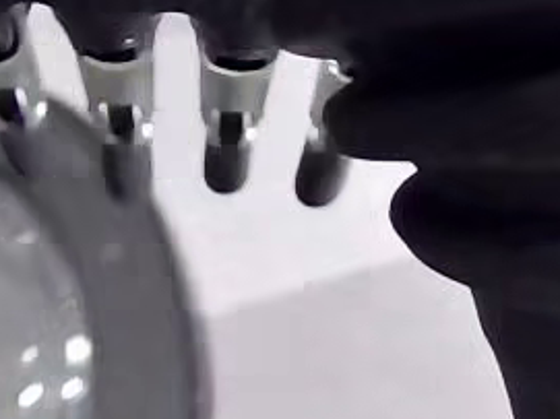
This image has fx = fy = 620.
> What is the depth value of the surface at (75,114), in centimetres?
About 32.9 centimetres.
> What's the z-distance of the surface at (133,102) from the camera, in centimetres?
About 15.6 centimetres.
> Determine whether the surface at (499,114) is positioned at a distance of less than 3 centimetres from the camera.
No.
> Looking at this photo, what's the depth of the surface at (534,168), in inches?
About 2.4 inches.
